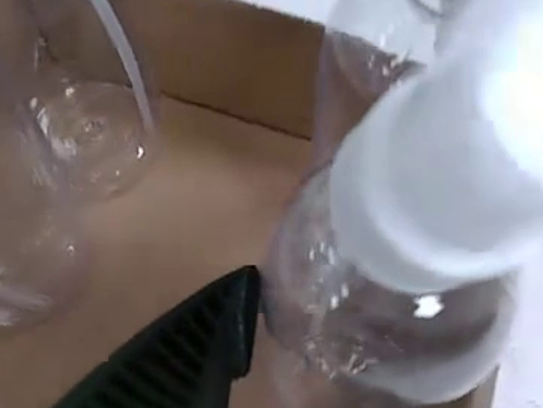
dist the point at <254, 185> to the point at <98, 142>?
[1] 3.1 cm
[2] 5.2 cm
[2]
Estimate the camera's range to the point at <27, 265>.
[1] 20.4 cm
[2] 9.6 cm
[1]
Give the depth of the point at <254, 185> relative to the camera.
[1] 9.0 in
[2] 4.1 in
[1]
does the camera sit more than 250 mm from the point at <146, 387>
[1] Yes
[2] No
[2]
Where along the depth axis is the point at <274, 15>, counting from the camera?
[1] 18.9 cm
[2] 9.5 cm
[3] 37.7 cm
[1]
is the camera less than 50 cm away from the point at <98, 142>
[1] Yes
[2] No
[1]
